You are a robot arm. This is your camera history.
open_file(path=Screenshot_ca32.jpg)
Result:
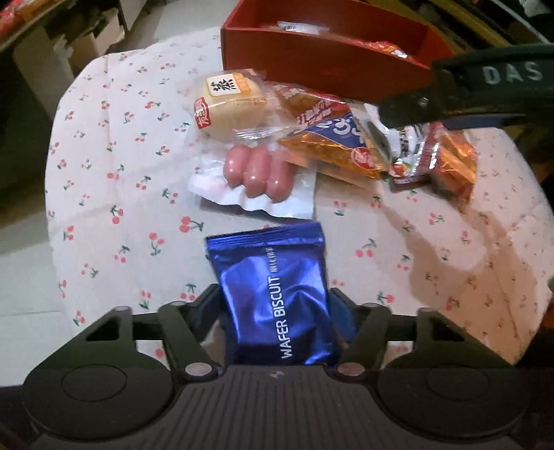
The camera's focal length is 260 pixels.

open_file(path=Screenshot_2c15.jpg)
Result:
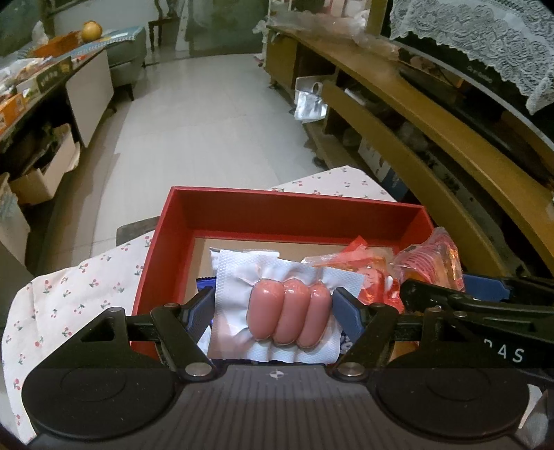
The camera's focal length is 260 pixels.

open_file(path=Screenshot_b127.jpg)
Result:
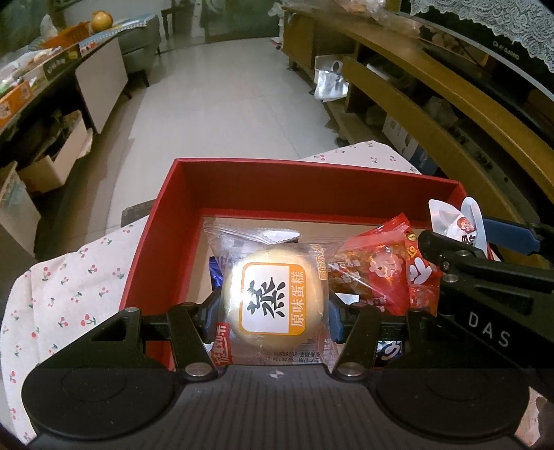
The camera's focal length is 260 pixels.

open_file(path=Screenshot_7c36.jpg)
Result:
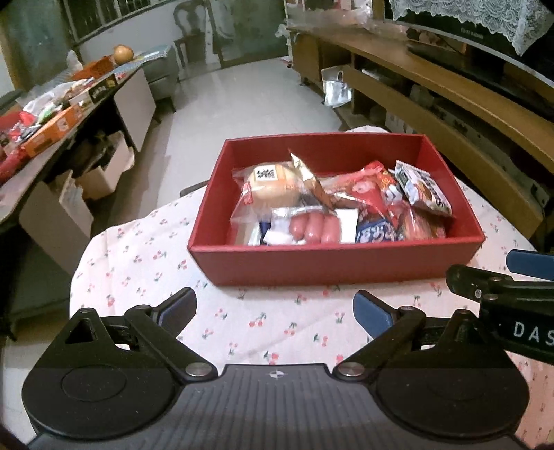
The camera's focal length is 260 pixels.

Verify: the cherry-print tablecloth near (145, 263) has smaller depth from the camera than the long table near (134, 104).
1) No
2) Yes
2
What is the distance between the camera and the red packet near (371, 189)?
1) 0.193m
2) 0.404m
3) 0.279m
3
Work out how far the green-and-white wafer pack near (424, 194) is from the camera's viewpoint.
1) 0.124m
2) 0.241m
2
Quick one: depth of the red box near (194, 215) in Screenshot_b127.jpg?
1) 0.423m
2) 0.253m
2
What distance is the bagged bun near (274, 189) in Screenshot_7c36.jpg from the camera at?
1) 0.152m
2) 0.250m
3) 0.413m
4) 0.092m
2
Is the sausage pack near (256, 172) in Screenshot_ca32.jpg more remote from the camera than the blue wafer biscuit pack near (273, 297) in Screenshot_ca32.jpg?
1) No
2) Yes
2
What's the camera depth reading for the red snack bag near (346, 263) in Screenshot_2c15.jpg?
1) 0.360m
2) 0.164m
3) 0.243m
3
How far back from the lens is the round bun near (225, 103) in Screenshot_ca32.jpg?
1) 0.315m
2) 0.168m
2
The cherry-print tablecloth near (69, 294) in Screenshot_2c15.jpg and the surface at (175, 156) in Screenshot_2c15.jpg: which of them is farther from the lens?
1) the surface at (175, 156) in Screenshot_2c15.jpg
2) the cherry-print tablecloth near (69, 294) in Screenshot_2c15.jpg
1
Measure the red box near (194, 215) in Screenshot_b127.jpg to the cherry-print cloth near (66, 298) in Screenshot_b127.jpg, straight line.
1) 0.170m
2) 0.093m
1
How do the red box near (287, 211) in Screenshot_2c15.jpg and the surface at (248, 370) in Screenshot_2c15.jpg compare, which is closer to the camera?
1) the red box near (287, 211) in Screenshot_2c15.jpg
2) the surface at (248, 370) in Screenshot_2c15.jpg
2
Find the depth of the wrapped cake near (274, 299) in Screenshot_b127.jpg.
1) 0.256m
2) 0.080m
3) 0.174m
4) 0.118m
4
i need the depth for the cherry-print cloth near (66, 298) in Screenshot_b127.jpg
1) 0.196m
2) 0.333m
1
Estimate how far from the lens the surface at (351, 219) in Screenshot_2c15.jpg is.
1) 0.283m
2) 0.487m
1
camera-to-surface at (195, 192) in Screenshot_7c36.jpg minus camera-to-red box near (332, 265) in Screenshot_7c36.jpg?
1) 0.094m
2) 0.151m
2
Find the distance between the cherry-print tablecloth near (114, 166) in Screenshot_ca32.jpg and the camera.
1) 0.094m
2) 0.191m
2
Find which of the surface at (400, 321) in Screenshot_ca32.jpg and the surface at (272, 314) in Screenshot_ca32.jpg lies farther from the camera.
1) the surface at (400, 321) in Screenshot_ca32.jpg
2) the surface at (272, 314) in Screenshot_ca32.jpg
2
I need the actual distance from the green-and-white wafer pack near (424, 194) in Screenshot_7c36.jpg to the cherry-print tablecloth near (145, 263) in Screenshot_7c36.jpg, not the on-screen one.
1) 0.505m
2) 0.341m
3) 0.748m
2
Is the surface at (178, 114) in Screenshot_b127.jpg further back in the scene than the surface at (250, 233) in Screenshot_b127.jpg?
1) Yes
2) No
1
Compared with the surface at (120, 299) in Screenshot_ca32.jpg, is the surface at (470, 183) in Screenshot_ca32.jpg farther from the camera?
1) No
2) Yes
2
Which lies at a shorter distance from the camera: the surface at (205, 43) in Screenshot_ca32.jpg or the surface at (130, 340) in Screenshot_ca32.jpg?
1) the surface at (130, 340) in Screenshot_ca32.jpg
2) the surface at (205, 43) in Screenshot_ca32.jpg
1
